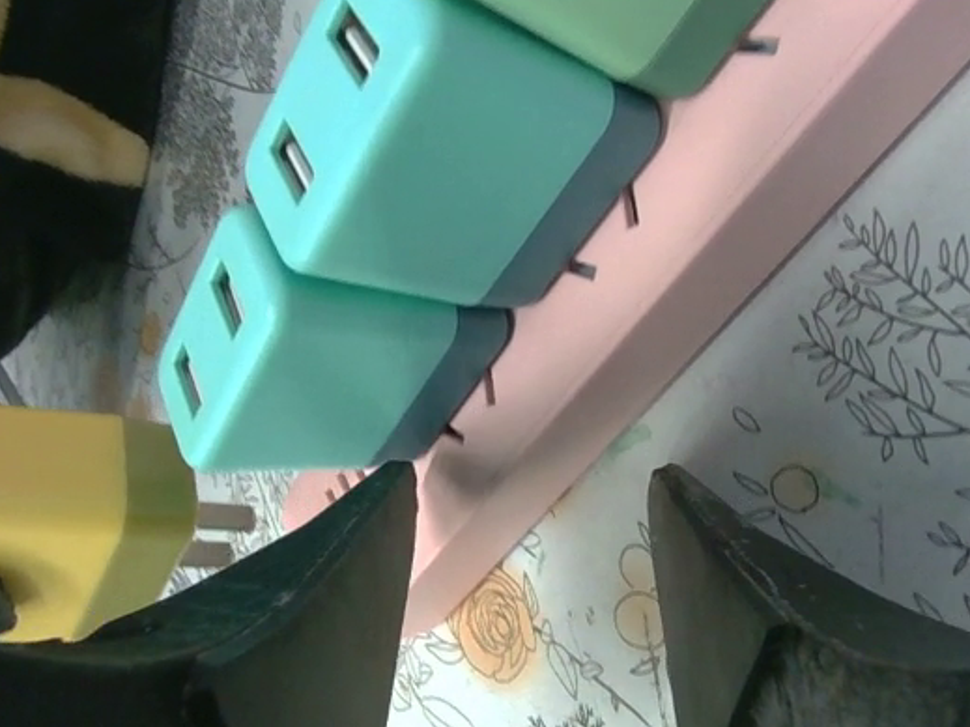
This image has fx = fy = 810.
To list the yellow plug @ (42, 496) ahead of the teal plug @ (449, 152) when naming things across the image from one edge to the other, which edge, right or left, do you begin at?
Left.
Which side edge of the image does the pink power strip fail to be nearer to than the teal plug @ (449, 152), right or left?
Left.
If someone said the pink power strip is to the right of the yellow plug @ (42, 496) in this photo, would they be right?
Yes.
